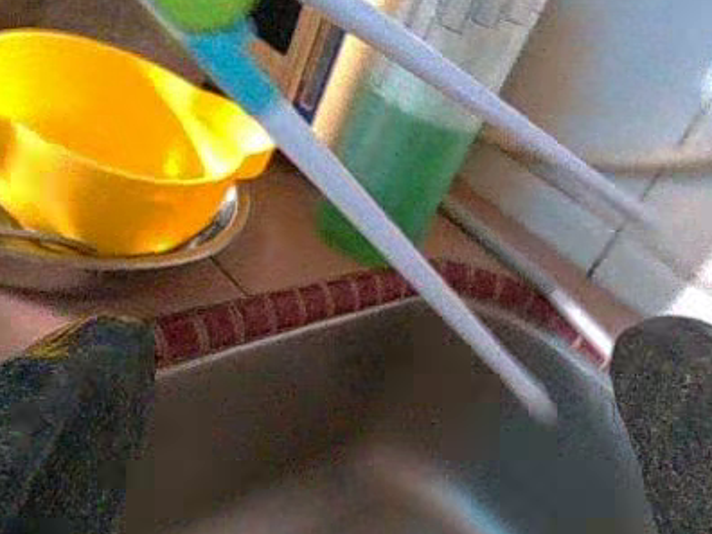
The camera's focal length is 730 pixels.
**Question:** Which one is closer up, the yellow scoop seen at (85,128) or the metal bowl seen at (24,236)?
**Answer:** The metal bowl

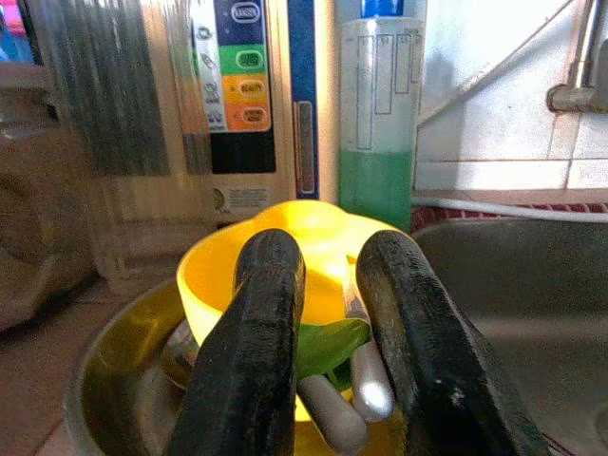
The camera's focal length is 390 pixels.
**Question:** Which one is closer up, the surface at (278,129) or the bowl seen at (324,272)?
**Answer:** The bowl seen at (324,272)

